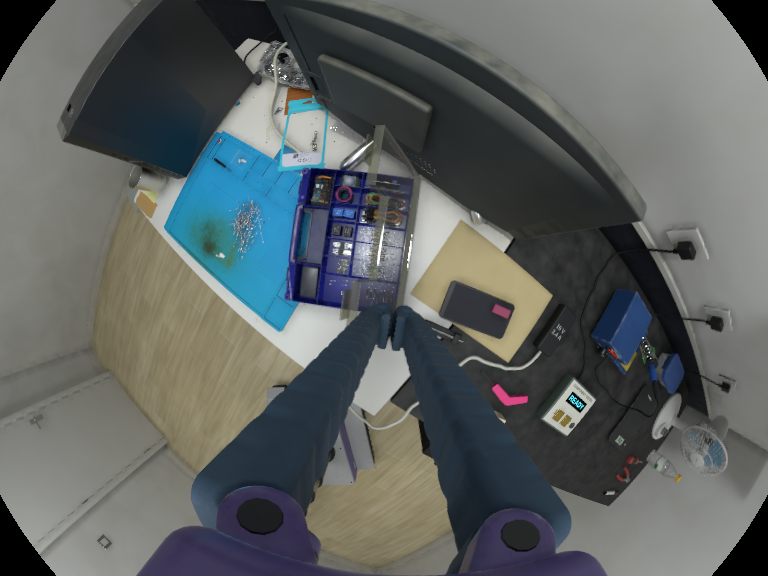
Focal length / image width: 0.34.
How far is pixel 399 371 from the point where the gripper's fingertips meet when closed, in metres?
0.263

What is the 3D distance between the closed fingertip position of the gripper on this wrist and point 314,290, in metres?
0.234

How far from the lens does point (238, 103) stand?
47.7 cm

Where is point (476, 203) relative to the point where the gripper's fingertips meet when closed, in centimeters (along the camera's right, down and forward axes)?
(15.1, -18.9, 11.9)

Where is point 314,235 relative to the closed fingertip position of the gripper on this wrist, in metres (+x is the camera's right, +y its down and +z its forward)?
(-0.136, -0.139, 0.164)

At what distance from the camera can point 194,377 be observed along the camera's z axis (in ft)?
4.470

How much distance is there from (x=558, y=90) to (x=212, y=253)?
76.1 centimetres

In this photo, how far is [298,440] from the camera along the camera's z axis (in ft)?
0.215

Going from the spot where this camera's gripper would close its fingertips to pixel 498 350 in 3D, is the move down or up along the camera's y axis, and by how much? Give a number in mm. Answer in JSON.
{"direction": "down", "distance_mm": 90}

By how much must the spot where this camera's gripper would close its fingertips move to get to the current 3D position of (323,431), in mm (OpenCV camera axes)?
(-29, 6, -221)

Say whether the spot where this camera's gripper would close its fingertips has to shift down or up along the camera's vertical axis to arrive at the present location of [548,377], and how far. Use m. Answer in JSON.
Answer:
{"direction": "down", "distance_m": 0.171}

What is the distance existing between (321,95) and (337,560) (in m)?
3.065

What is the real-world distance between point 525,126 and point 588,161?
0.066 m

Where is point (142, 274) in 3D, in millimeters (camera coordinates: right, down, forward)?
(-1722, -96, 1313)

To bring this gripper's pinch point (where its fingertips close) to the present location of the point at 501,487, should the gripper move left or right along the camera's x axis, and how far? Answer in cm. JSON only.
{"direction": "right", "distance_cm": 2.3}

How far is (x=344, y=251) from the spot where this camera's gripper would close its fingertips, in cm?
23.1

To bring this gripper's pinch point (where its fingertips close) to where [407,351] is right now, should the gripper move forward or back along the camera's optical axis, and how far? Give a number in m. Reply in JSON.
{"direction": "back", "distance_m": 0.074}

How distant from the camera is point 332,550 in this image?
1.503 meters

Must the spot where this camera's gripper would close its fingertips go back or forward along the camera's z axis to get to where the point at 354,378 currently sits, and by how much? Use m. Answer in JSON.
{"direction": "back", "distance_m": 0.161}

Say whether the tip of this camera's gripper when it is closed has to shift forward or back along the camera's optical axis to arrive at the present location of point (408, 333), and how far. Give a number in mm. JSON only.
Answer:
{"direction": "back", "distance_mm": 63}
